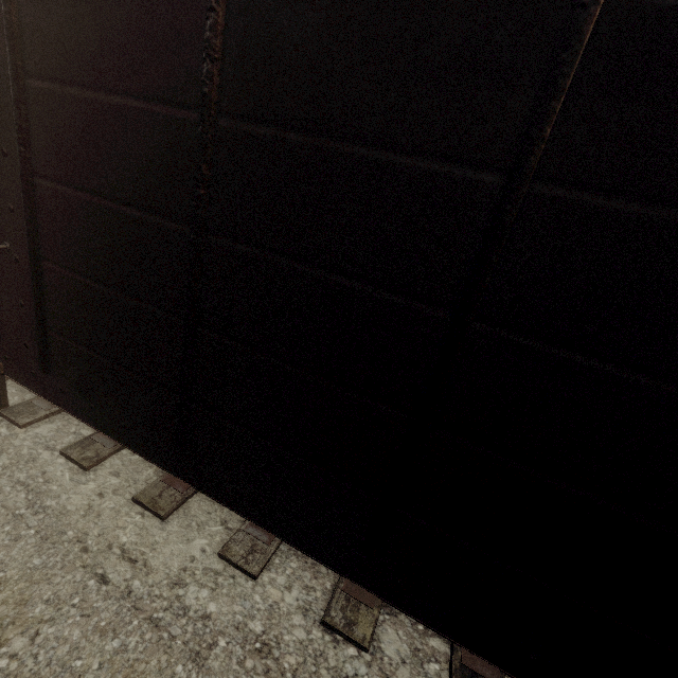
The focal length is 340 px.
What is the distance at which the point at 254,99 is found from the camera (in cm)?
143

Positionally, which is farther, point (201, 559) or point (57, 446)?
point (57, 446)

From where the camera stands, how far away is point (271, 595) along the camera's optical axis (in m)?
2.82

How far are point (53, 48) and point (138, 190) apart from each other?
0.83 metres

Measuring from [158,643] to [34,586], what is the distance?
109cm

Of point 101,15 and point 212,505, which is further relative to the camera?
point 212,505

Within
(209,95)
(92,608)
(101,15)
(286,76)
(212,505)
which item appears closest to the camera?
(286,76)

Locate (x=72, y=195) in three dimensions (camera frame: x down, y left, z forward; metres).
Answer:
(-0.84, 1.56, 1.98)

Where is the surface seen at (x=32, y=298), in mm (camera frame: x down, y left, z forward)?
(-281, 2115, 2338)

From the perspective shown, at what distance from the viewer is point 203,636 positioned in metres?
2.55

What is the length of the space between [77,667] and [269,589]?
4.30 feet

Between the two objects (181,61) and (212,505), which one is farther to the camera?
(212,505)

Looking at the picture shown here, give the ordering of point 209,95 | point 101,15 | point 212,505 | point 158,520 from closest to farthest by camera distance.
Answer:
1. point 209,95
2. point 101,15
3. point 158,520
4. point 212,505

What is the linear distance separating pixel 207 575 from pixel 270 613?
2.02 feet

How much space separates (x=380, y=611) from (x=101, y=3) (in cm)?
438

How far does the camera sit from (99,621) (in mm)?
2529

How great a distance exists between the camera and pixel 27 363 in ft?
8.75

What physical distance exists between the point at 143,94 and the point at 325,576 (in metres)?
3.72

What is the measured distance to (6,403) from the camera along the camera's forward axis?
2951mm

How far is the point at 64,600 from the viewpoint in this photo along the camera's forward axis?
260 cm

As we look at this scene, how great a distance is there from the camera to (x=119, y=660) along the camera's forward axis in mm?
2363

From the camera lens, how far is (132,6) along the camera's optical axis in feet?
5.00

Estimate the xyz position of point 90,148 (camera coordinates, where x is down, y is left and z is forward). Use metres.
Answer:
(-1.03, 1.35, 1.84)
